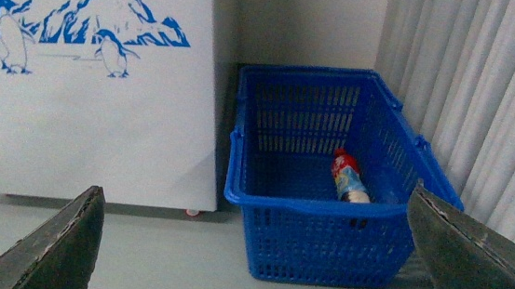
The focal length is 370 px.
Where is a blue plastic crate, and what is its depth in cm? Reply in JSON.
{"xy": [325, 235], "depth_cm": 59.4}
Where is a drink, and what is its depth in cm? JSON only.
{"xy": [348, 177], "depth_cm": 79.8}
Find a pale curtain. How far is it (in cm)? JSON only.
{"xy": [465, 30], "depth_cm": 61.2}
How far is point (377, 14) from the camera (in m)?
0.997
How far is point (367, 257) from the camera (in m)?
0.615
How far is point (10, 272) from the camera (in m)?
0.068
